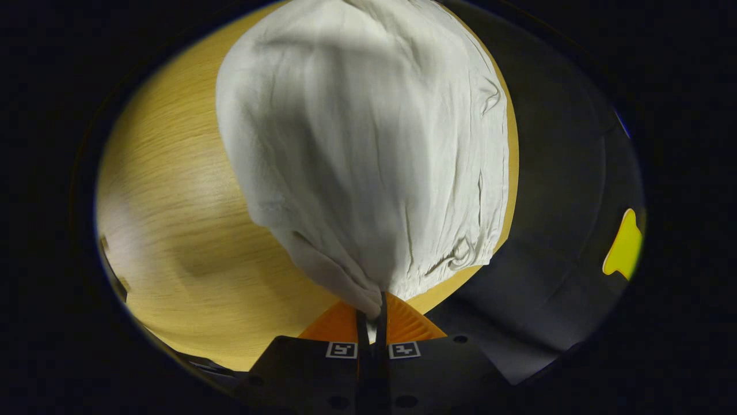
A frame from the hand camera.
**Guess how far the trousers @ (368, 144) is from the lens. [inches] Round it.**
~4 inches

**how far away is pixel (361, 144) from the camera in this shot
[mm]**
~106 millimetres

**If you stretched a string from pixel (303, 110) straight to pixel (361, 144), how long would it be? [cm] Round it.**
~4 centimetres

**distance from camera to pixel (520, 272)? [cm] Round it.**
~33 centimetres

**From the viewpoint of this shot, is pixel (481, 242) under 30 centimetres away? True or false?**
True

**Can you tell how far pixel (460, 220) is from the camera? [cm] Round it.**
~18 centimetres

